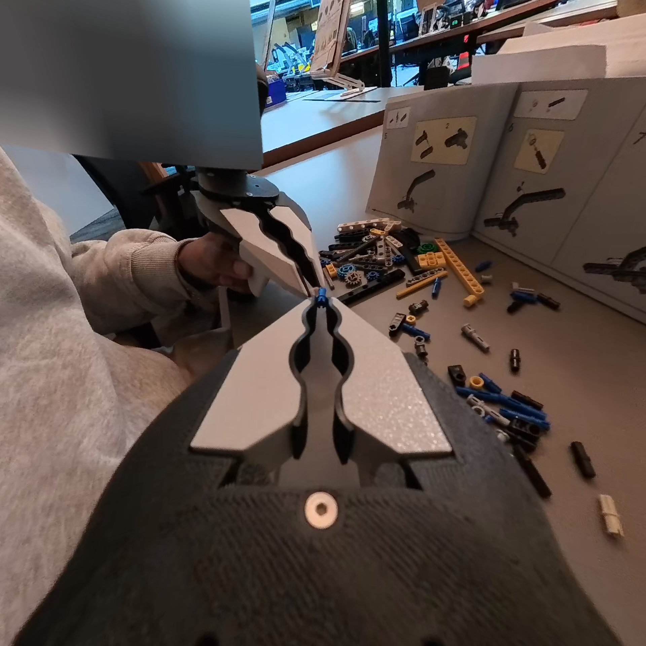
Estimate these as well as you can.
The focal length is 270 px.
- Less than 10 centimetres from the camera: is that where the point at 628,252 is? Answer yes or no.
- No.
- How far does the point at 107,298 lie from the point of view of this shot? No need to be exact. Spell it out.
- Thirty-two centimetres.
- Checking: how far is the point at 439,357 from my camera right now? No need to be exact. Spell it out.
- Twenty centimetres.
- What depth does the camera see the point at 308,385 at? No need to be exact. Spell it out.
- Twenty-one centimetres.
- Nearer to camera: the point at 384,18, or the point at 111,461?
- The point at 111,461.
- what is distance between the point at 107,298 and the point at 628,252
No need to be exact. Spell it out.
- Forty-eight centimetres.
